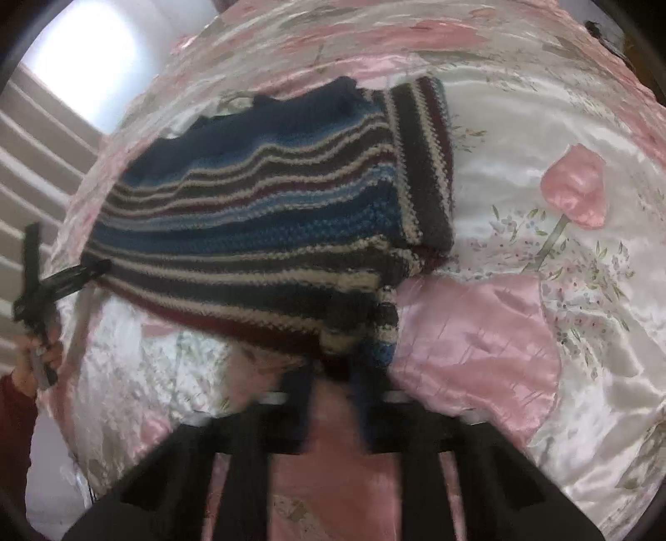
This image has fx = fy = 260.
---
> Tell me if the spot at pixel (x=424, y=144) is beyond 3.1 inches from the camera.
yes
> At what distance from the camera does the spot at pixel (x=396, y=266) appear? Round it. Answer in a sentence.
The camera is separated from the spot at pixel (x=396, y=266) by 5 inches.
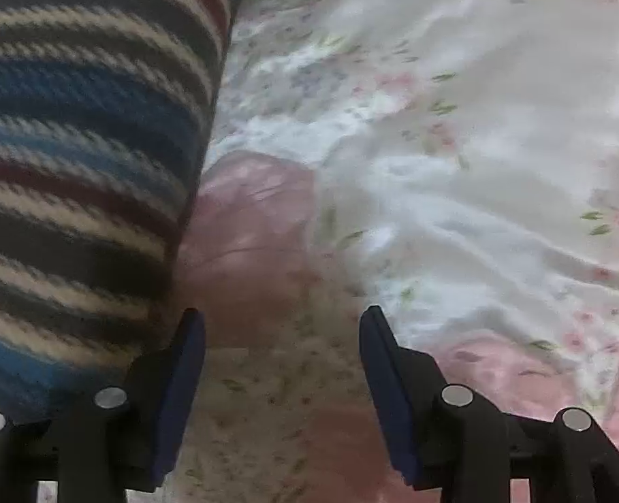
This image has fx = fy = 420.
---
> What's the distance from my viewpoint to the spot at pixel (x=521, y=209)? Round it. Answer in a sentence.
The estimated depth of the spot at pixel (x=521, y=209) from the camera is 5 inches.
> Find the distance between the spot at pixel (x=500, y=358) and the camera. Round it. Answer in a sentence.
Relative to the camera, the spot at pixel (x=500, y=358) sits at a depth of 5 inches.
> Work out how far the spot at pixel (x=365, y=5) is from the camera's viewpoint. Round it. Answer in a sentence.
The depth of the spot at pixel (x=365, y=5) is 7 inches.
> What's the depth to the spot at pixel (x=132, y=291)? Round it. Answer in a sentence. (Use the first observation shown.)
The spot at pixel (x=132, y=291) has a depth from the camera of 9 inches.
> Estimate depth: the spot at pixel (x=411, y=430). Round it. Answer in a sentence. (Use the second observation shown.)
The estimated depth of the spot at pixel (x=411, y=430) from the camera is 3 inches.
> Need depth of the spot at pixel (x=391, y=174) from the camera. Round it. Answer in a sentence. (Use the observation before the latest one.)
The camera sees the spot at pixel (x=391, y=174) at a depth of 6 inches.
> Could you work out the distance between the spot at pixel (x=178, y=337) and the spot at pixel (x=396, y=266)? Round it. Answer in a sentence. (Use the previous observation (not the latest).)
The 3D distance between the spot at pixel (x=178, y=337) and the spot at pixel (x=396, y=266) comes to 8 inches.
